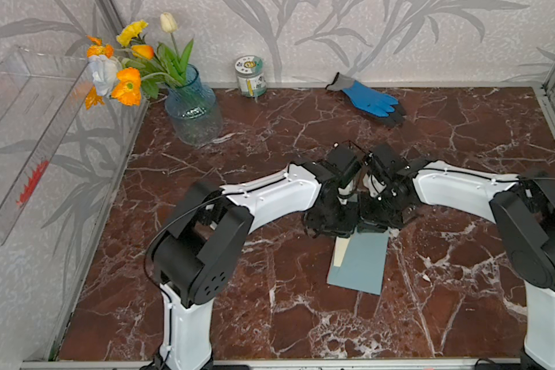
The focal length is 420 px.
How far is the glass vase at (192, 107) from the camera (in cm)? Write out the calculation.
Endpoints: (168, 114), (216, 100)
Real size ~ 11.7 cm
Size in the image = sqrt((216 - 168)**2 + (114 - 100)**2) = 50 px
Distance = focal length * real size / size in the image = 420 * 11.7 / 50 = 98.3 cm
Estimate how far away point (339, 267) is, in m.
0.895
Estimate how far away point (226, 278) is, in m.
0.527
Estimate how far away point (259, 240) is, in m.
0.937
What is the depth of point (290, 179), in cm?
63.6
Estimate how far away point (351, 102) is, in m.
1.174
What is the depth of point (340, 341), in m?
0.805
